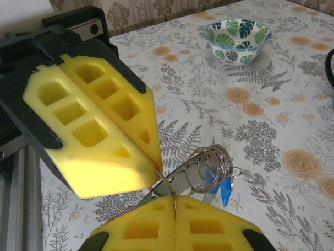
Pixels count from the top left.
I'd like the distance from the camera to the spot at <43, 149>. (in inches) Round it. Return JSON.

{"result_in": 3}

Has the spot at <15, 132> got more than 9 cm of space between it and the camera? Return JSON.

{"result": true}

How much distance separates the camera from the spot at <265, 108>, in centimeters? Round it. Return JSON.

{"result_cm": 33}

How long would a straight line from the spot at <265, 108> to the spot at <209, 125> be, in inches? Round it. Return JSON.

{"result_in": 4}

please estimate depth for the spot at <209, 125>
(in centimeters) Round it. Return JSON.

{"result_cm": 32}

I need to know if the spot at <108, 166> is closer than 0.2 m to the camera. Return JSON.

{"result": true}

